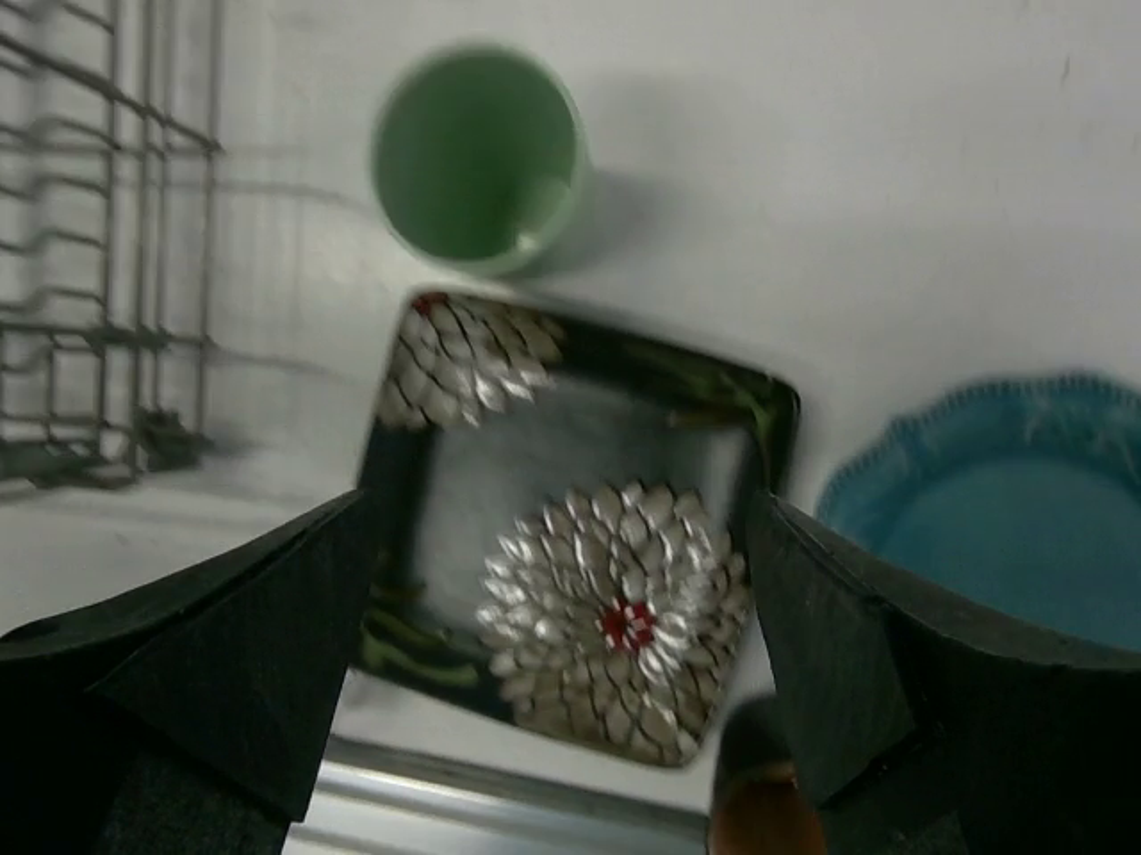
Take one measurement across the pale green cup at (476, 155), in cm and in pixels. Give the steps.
Real size ≈ 7.9 cm
Opposite edges: (382, 109), (580, 207)
Apparent size = √((580 − 382)² + (207 − 109)²) = 221 px
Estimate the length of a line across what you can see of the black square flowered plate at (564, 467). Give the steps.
Real size ≈ 19.3 cm
Opposite edges: (502, 718), (614, 329)
Apparent size = √((614 − 502)² + (718 − 329)²) = 405 px
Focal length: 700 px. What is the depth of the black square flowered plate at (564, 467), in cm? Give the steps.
Distance = focal length × real size ÷ apparent size = 700 × 19.3 ÷ 405 = 33.4 cm
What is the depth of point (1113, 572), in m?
0.308
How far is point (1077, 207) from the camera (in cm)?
31.0
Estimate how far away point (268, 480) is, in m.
0.371
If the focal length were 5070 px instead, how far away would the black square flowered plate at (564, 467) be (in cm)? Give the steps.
Distance = focal length × real size ÷ apparent size = 5070 × 19.3 ÷ 405 = 241.6 cm
